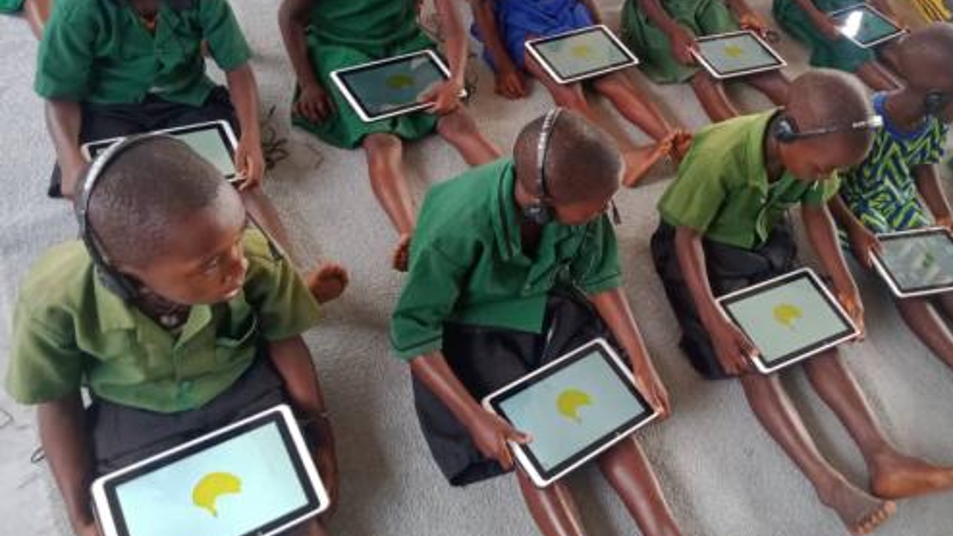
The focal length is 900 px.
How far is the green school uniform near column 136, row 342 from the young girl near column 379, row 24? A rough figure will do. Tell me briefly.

I get 1.0 m.

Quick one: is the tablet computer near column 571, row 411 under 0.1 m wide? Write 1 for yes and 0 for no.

0

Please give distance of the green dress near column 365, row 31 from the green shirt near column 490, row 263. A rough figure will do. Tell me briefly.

Close to 0.8 m.

